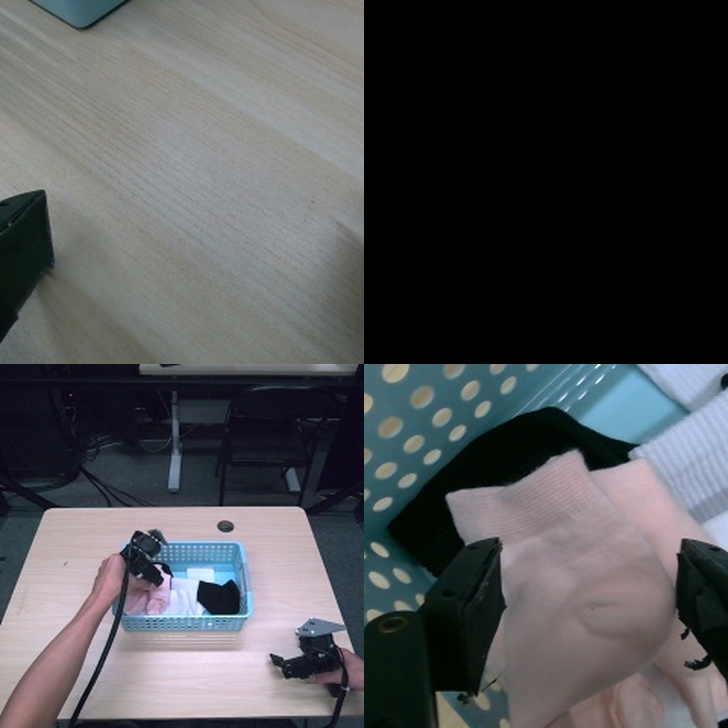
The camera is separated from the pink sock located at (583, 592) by 11.1 cm.
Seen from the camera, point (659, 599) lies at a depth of 9.4 cm.
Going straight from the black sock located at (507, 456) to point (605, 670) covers 10.1 cm.
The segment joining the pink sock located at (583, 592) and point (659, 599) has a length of 2.6 cm.
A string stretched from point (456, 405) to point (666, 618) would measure 10.9 cm.
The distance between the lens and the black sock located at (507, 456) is 15.1 cm.
